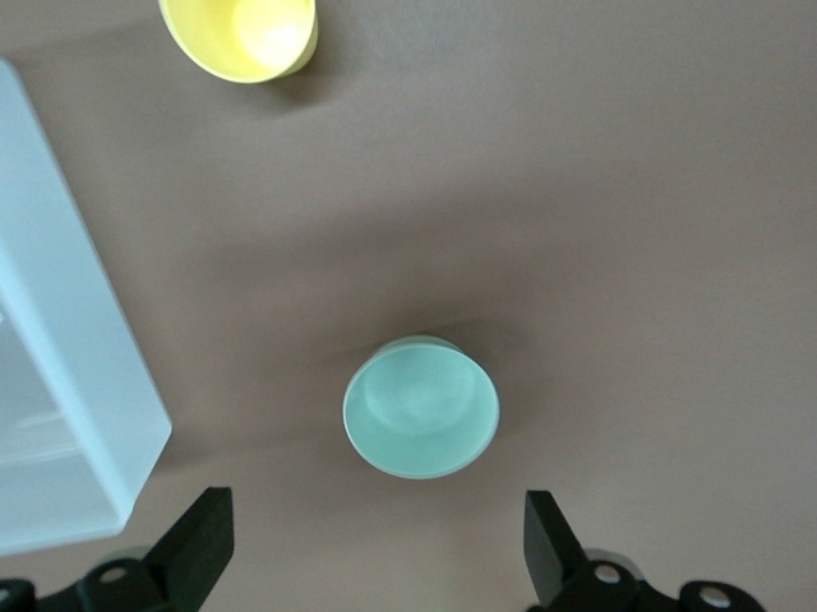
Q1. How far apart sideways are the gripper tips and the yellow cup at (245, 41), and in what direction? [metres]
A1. 0.10 to the left

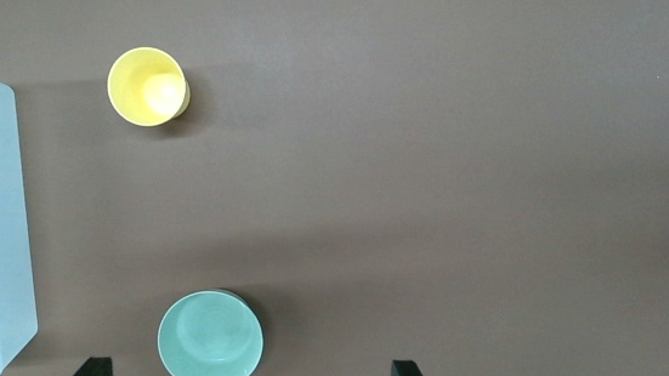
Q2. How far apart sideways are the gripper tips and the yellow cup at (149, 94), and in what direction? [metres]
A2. 0.14 to the left

